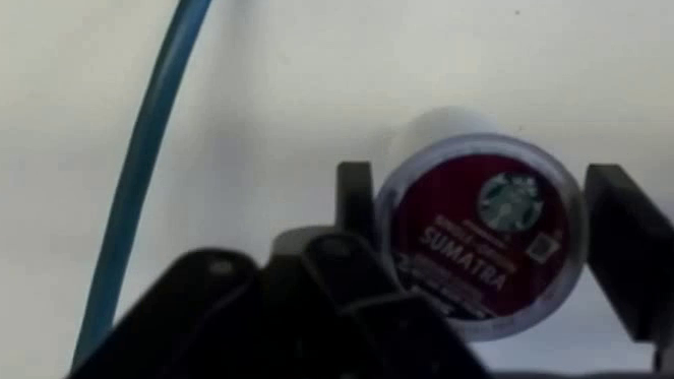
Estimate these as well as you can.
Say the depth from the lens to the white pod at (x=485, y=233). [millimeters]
163 millimeters.
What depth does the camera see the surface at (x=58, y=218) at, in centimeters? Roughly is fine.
27 centimeters.
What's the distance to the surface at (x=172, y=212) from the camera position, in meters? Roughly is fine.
0.26 meters.
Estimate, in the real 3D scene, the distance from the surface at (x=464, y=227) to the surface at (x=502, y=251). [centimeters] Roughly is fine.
1 centimeter.
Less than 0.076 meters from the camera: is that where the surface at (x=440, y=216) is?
No.
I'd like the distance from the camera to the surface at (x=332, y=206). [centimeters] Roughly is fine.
26 centimeters.
